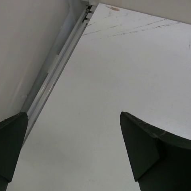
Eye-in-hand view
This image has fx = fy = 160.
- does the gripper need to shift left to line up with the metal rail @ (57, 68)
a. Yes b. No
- a
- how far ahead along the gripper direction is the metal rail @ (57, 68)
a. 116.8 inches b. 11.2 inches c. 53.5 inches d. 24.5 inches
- b
